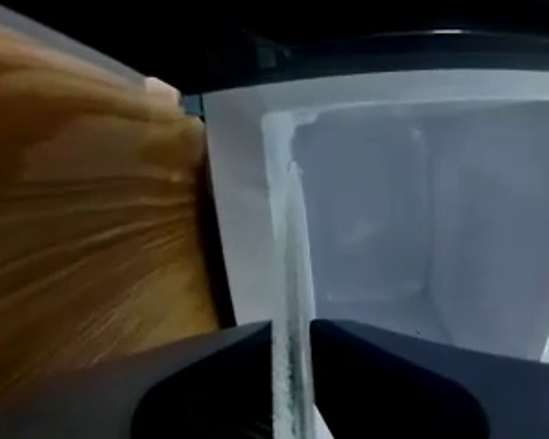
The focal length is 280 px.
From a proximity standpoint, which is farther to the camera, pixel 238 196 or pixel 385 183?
pixel 385 183

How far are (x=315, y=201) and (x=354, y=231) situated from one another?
70mm

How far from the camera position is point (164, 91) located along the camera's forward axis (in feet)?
0.403

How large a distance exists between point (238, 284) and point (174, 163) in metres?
0.072

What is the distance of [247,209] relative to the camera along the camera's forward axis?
13.6cm

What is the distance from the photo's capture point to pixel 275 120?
125mm

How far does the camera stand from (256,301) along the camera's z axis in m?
0.152

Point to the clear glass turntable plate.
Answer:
(295, 272)

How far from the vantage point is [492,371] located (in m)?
0.055

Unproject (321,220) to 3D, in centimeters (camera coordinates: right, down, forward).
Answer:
(6.5, 0.2, 38.4)

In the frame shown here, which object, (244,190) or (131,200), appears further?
(244,190)

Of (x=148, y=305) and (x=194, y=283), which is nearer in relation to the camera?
(x=148, y=305)

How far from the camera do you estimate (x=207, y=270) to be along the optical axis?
6.43 inches

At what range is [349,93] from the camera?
0.363 feet

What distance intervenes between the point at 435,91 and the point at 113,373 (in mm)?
157

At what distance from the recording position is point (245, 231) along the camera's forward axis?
0.139 metres

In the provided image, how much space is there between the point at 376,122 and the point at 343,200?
0.114m

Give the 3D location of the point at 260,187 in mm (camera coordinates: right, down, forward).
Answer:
(-7, -15, 131)
